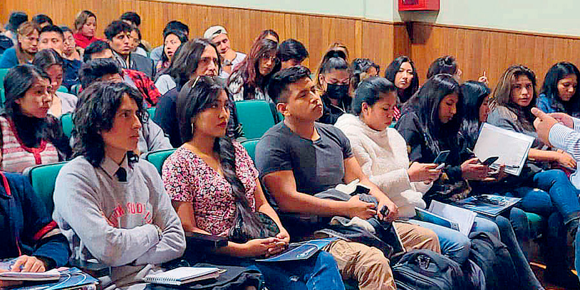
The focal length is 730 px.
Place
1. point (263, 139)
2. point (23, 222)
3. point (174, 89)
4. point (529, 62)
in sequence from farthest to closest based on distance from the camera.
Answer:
point (529, 62)
point (174, 89)
point (263, 139)
point (23, 222)

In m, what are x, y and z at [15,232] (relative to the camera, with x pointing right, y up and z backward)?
(-0.88, -0.28, -2.34)

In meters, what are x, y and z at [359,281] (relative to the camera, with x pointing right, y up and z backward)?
(0.27, -0.53, -2.84)

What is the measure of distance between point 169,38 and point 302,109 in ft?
11.7

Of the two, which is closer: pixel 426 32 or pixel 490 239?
pixel 490 239

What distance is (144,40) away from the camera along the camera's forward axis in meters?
9.62

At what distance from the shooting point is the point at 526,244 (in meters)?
3.85

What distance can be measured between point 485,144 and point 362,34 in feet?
12.5

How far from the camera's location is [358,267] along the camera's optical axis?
112 inches

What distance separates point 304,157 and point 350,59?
478 cm

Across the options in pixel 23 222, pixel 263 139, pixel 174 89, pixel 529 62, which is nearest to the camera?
pixel 23 222

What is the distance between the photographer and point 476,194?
13.1 feet

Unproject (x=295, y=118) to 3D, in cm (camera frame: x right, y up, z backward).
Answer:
(2, 11, -317)

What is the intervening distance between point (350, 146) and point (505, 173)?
1.15 meters

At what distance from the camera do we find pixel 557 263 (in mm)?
3996

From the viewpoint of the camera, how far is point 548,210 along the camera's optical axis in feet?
13.2

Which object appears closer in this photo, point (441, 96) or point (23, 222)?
point (23, 222)

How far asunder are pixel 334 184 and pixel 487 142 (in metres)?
1.22

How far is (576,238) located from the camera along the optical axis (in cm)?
250

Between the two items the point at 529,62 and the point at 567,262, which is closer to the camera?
the point at 567,262

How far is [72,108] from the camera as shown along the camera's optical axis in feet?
13.9

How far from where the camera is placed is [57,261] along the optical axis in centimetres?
231

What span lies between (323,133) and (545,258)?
64.5 inches
